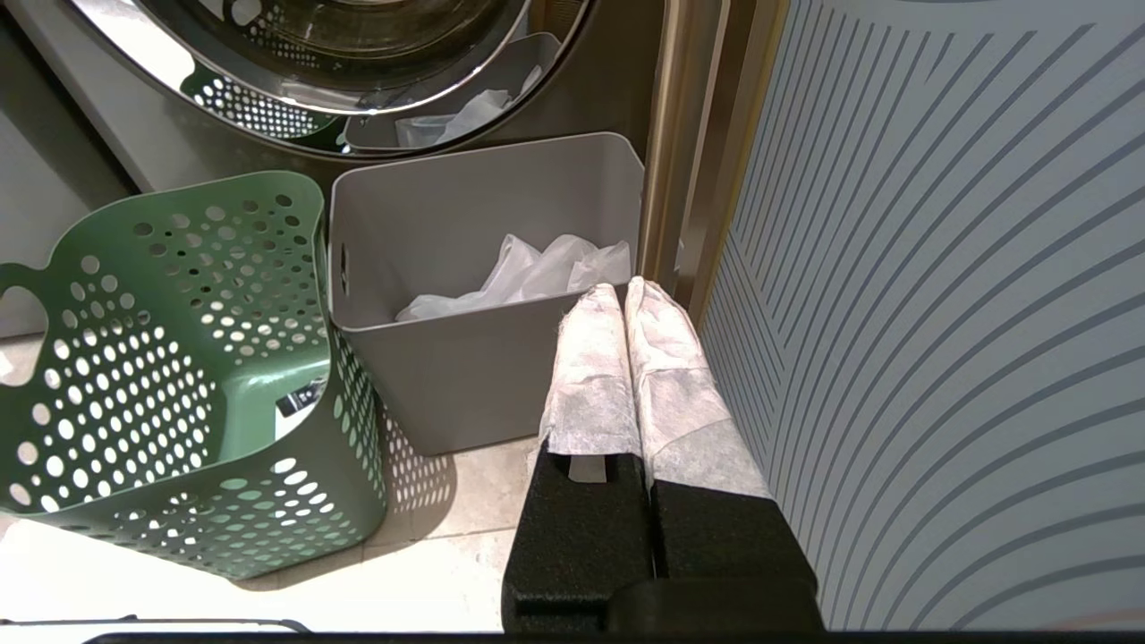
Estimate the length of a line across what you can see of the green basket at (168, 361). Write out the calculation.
Physical span ≈ 42.2 cm
Endpoints: (137, 197), (209, 570)
Apparent span = √((209 - 137)² + (570 - 197)²) = 380 px
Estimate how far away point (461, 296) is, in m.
0.836
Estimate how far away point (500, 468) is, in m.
0.768
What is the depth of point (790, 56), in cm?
30.0
